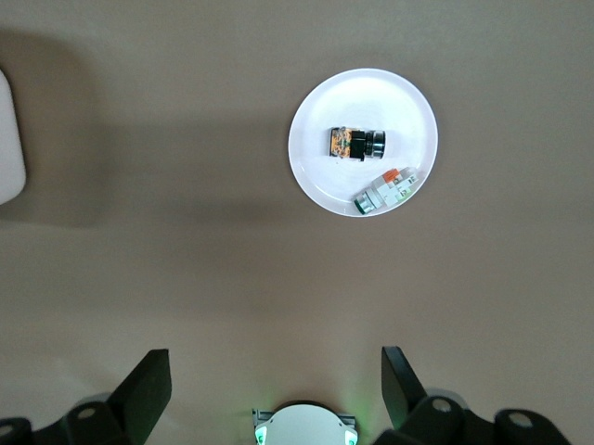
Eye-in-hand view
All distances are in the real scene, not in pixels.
Q1. Please compute the straight-line distance between the point at (x=393, y=373) and the point at (x=536, y=171).
A1. 44.8 centimetres.

Q2. How far is the point at (x=294, y=59) located from the point at (x=504, y=292)?
A2. 44.5 centimetres.

Q3. what's the real distance the point at (x=341, y=215) to the point at (x=269, y=387)
A3. 34.8 centimetres.

Q4. How much distance separates the camera from the point at (x=504, y=292)?
A4. 53.3 centimetres.

Q5. What is the depth value of the point at (x=393, y=373)?
A5. 12.8 centimetres.

Q6. The point at (x=341, y=215) nearer to the lens than the point at (x=294, y=59)? True or false?
A6. False.

